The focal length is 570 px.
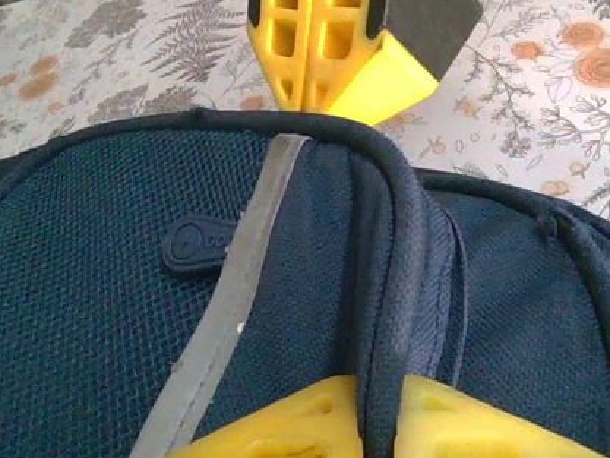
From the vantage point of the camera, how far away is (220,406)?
0.104m

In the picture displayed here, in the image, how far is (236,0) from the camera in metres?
0.554

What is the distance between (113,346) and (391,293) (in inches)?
2.64

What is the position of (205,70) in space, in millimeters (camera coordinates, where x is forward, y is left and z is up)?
(485, 83, 133)

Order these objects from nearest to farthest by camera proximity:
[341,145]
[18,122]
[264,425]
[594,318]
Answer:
[264,425] < [594,318] < [341,145] < [18,122]

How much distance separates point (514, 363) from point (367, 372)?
0.107ft

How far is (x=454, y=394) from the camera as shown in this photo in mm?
82

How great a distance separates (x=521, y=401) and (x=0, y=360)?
0.363ft

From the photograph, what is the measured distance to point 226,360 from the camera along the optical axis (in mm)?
107

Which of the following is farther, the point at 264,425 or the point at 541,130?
the point at 541,130

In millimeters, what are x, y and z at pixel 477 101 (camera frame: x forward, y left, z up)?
(355, -112, 82)

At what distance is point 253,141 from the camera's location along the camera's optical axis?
0.446ft

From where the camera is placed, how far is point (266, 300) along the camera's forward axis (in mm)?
110

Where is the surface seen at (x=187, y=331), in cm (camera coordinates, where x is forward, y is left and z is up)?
(11.8, 2.3, -2.0)

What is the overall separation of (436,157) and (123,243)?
23.6 centimetres

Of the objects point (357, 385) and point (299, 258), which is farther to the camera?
point (299, 258)

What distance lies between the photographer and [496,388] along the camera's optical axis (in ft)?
0.314

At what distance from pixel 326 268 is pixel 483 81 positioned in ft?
0.987

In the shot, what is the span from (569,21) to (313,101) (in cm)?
30.5

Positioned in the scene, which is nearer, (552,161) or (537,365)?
(537,365)

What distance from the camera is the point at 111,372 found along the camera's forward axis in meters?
0.121

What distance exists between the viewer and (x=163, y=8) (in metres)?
0.593

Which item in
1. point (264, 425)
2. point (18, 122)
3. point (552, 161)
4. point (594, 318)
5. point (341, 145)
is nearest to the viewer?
point (264, 425)
